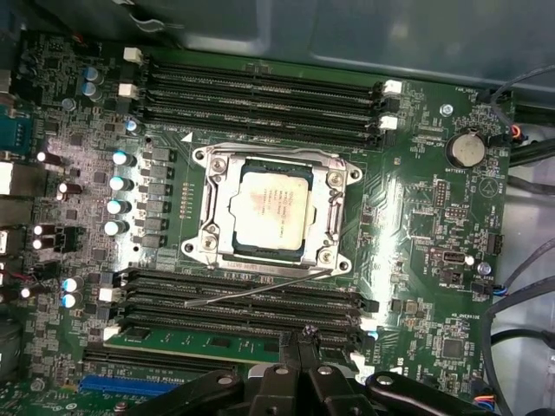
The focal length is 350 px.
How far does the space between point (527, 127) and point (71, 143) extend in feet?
0.975

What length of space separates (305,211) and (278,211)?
16 mm

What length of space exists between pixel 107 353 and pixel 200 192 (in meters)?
0.112

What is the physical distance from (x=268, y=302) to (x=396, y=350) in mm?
86

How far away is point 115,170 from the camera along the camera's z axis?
0.208 m

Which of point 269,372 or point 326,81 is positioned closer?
point 269,372

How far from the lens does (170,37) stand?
0.661ft

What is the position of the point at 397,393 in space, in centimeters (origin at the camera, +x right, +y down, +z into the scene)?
(3.5, 5.2, 9.8)

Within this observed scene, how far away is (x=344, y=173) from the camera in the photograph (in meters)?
0.207

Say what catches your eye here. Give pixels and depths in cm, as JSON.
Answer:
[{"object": "socket", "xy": [270, 211], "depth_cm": 20.3}]

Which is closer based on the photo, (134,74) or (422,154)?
(134,74)

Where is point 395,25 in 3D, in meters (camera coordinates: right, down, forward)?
(0.057, -0.089, 0.161)

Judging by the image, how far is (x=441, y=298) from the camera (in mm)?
214

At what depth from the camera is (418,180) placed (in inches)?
8.40

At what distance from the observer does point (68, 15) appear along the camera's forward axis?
0.182 meters

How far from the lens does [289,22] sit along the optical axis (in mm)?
170

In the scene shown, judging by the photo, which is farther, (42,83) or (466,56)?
(42,83)

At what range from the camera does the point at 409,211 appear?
0.700ft
